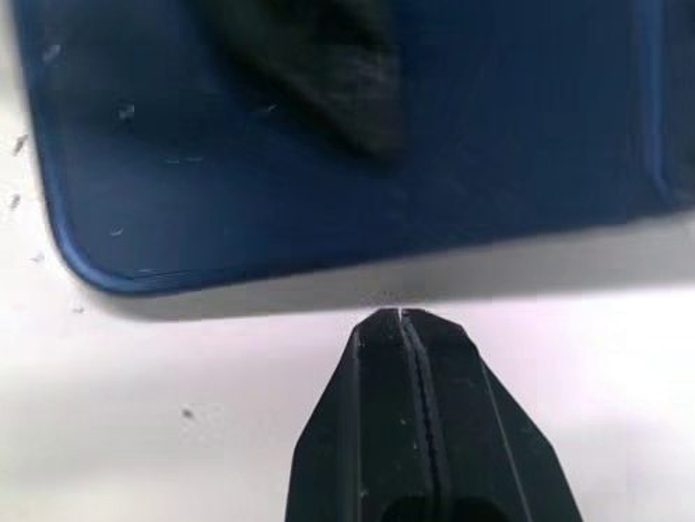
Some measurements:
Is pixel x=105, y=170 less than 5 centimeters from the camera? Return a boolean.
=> false
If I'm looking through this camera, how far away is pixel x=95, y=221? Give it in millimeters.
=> 93 millimeters
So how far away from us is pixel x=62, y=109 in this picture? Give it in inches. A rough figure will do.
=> 4 inches
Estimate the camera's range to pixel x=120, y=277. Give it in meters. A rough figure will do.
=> 0.09 meters
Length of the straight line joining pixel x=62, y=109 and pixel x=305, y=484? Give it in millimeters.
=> 78 millimeters
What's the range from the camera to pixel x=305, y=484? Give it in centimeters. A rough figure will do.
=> 6 centimeters
